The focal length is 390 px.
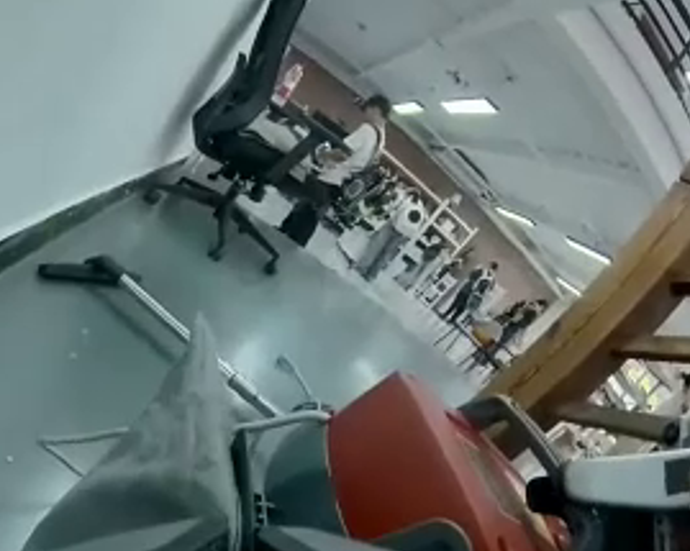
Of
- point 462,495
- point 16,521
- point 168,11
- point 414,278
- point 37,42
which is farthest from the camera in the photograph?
point 414,278

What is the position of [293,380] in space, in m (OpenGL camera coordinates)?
(-0.141, -0.302, -1.086)

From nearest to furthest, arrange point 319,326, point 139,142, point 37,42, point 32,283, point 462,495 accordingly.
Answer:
point 462,495
point 37,42
point 32,283
point 139,142
point 319,326

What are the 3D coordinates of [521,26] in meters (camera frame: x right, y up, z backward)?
(1.584, 2.112, -3.126)

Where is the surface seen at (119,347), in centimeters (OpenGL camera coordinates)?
(-43.0, -13.2, -64.7)

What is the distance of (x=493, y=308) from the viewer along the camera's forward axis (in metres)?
5.807

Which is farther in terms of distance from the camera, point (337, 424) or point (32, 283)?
point (32, 283)

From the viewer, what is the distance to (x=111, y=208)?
112.3 cm

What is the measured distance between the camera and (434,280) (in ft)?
19.120

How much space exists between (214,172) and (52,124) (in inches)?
48.86

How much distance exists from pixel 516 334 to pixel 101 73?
17.185ft

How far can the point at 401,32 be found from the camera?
4487 mm

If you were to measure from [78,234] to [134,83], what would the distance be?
1.377 ft

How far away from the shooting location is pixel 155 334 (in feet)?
2.507

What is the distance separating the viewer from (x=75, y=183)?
741 mm

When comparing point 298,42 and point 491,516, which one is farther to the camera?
point 298,42

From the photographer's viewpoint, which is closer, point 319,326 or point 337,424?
point 337,424

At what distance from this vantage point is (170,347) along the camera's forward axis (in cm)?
77.1

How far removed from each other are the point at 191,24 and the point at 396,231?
446.8cm

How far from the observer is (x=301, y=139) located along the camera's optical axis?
57.37 inches

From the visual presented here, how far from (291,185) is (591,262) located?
557.6cm

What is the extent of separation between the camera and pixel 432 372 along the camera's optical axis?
261.6 centimetres

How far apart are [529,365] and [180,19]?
1.204 metres
